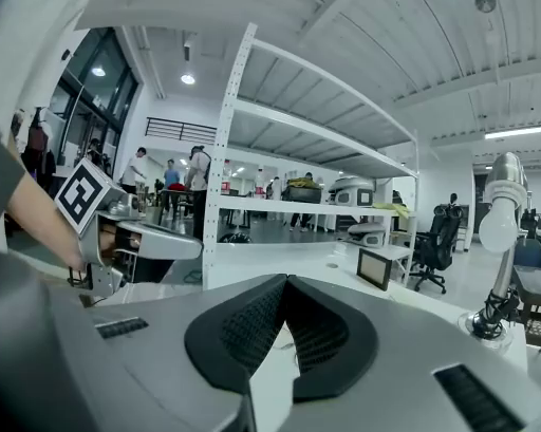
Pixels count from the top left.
- What depth does the camera see pixel [188, 113] at? No need to be exact.
- approx. 5.4 m
- What's the depth of pixel [268, 163] in this frame? No need to be exact.
- approx. 5.4 m
- Tell me how far it is between pixel [268, 163] and pixel [178, 139]. No need to be exact.
- approx. 3.7 m
- What distance is pixel [381, 96] from the camera at? No need to be exact.
- approx. 1.8 m
